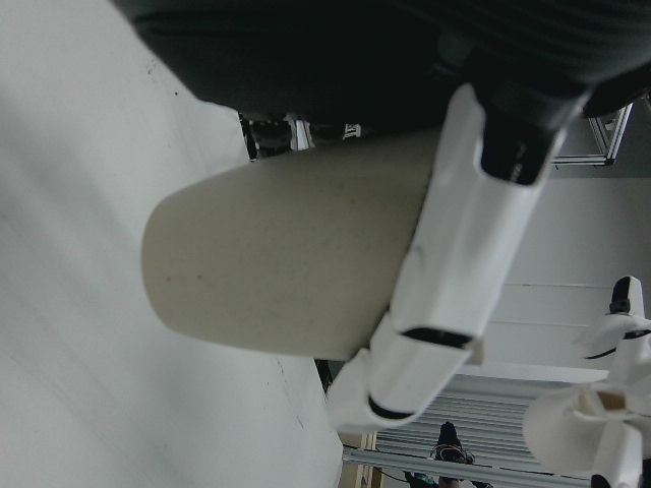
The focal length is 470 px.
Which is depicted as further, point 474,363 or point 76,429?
point 76,429

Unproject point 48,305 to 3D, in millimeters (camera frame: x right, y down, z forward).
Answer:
(-198, 45, 334)

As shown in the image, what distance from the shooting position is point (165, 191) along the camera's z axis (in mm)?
466

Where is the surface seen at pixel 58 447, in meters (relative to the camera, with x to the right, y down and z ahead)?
(-0.199, 0.152, 0.346)

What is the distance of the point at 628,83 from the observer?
0.483 ft

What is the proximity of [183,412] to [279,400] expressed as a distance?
0.316m

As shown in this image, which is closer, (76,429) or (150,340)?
(76,429)

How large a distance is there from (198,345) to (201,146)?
226 mm

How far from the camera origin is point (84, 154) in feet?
1.188

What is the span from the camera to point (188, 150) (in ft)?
1.656

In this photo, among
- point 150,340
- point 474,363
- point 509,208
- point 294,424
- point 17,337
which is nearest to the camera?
point 509,208

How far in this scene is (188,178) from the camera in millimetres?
506

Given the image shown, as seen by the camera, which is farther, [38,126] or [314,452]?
[314,452]

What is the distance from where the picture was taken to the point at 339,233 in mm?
116

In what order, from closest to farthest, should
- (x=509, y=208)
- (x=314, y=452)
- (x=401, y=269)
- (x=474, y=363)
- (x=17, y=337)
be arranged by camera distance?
(x=509, y=208)
(x=401, y=269)
(x=474, y=363)
(x=17, y=337)
(x=314, y=452)

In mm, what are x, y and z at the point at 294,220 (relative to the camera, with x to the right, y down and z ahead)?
(-8, -6, 122)

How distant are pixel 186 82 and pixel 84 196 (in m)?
0.300

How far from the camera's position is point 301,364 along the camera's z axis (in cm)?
92.1

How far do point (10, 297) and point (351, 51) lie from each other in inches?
12.17

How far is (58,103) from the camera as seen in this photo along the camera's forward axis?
0.336 metres

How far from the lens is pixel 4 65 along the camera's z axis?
295 mm

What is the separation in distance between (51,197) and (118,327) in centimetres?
12.9
